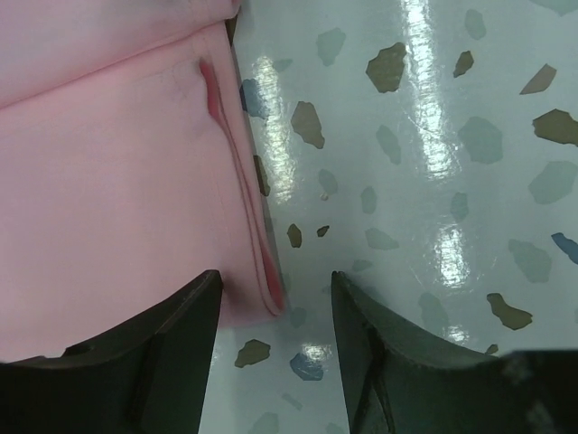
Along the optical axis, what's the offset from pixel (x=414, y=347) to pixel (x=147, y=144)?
Approximately 9.0 centimetres
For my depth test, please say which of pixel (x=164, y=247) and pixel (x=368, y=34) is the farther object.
Pixel (x=164, y=247)
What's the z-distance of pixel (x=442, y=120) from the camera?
Approximately 13.8 centimetres
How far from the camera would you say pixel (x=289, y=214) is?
Approximately 15.4 centimetres
